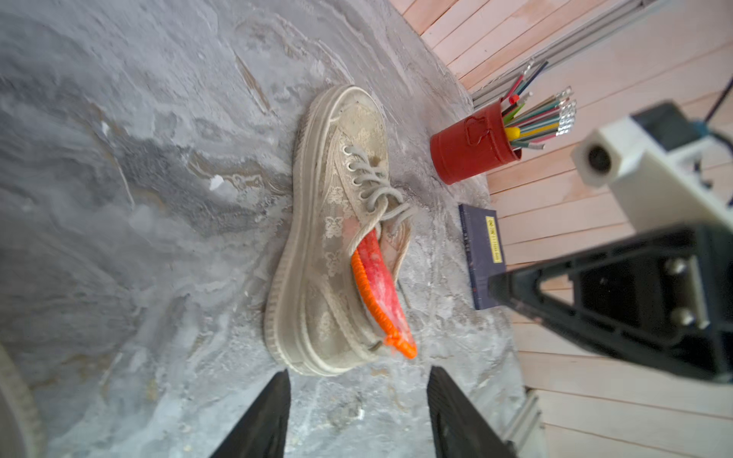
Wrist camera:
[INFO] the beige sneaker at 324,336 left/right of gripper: left
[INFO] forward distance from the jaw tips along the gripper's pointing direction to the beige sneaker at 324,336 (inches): 2
